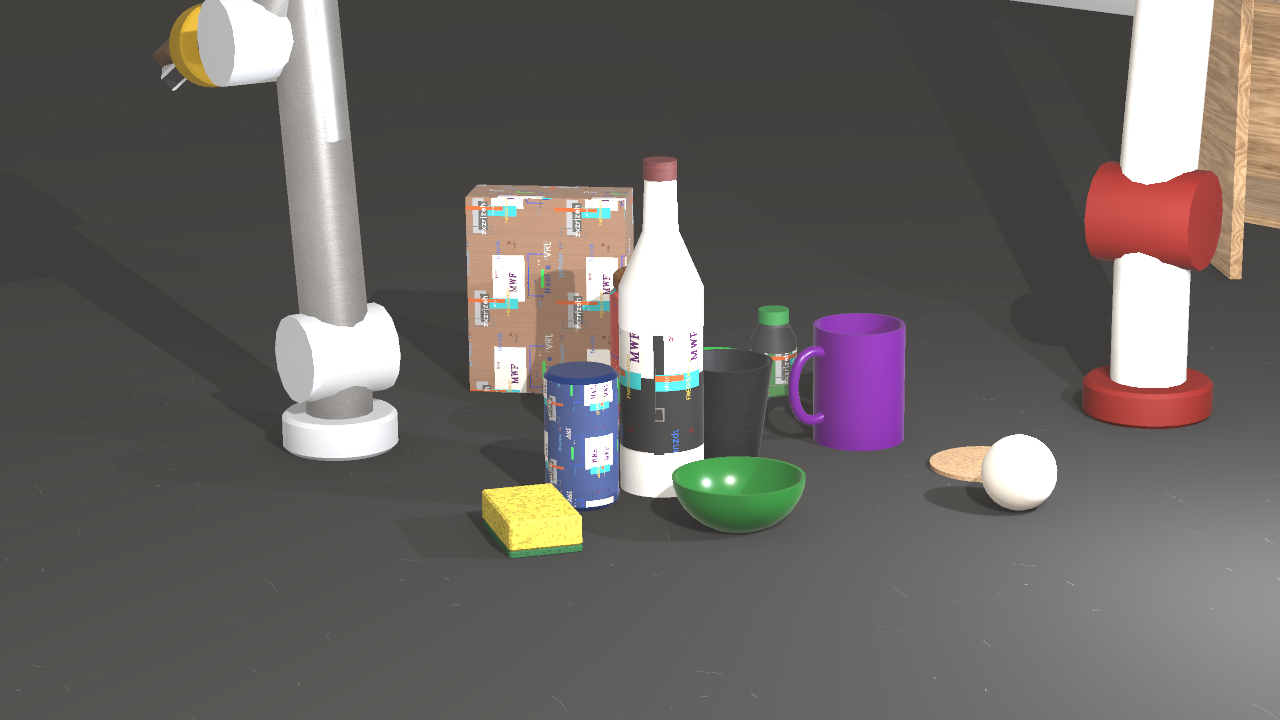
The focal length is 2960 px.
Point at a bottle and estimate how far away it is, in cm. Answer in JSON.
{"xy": [780, 348], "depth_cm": 291.1}
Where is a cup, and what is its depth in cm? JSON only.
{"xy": [735, 401], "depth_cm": 271.9}
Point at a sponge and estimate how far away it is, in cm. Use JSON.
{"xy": [531, 521], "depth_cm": 249.0}
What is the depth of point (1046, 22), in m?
5.430
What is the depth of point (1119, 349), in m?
2.876
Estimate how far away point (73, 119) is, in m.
4.537
